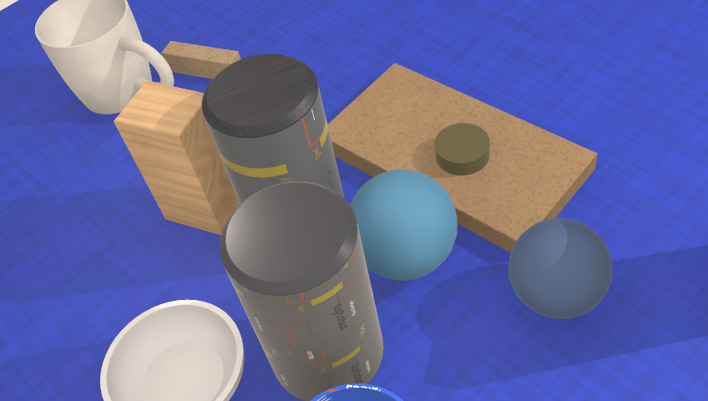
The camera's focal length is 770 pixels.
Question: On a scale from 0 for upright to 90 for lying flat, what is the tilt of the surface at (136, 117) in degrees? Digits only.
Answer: 90

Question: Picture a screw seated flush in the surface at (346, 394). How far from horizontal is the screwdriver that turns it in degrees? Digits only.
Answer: 0

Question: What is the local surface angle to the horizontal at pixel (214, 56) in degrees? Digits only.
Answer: 2

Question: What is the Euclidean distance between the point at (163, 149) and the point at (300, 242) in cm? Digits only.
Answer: 15.1

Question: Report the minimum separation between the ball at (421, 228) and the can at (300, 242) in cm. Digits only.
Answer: 1.5

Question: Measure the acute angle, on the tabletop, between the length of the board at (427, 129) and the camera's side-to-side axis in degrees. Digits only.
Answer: 40

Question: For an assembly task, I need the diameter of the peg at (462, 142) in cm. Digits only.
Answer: 3.6

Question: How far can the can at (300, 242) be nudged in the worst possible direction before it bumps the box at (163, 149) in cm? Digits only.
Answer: 8.6

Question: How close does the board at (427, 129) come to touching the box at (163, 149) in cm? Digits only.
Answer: 6.4

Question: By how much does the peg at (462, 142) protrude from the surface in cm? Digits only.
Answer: 1.2

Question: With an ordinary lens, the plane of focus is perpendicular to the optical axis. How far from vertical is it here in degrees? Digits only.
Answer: 50

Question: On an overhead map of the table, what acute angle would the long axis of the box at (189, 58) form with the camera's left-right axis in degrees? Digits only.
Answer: 21

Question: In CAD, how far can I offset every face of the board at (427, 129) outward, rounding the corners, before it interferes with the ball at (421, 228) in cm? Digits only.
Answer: 1.0

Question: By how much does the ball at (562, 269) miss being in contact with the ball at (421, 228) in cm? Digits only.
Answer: 3.4

